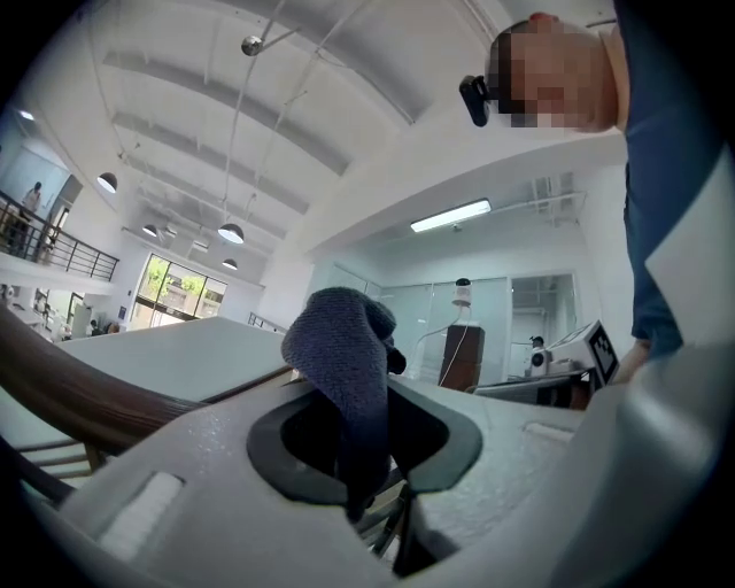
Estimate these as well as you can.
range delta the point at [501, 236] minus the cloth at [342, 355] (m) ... 2.29
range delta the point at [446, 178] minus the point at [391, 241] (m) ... -2.90
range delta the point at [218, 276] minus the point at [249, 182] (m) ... 2.26
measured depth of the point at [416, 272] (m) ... 3.36
